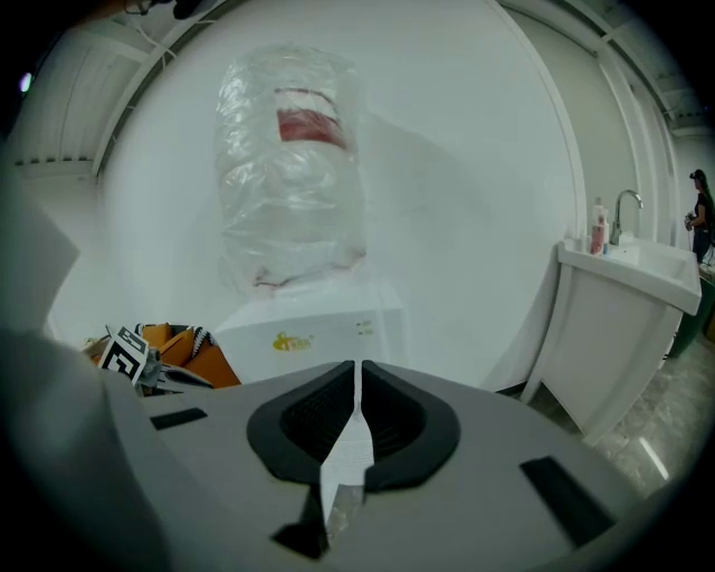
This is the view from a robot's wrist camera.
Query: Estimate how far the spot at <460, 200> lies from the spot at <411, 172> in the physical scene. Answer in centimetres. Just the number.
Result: 15.4
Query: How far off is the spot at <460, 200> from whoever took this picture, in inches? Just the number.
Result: 15.5
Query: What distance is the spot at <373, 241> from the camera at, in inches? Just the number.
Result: 17.7
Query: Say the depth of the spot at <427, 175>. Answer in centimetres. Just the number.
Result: 38.8
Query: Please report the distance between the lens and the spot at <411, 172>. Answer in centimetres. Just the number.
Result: 39.0
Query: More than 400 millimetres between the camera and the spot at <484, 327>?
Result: Yes
